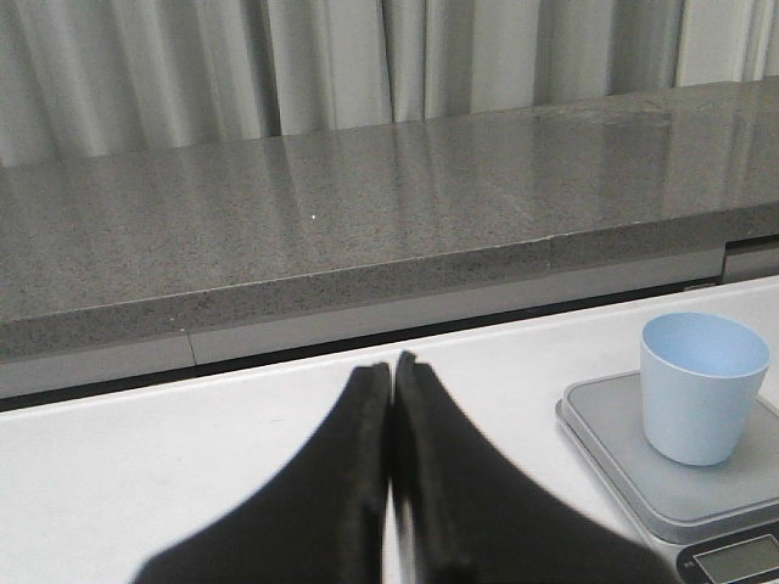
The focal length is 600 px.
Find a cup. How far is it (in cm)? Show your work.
Position in the image: (704, 361)
Edge pixels: (669, 457), (716, 315)
Span in pixels = sqrt((716 - 669)**2 + (457 - 315)**2) = 150 px
True span ~ 10.3 cm
Depth = focal length * true span / span in pixels = 600 * 10.3 / 150 = 41.2 cm
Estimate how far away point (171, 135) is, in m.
1.091
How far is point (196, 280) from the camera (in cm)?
58.8
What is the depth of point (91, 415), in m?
0.562
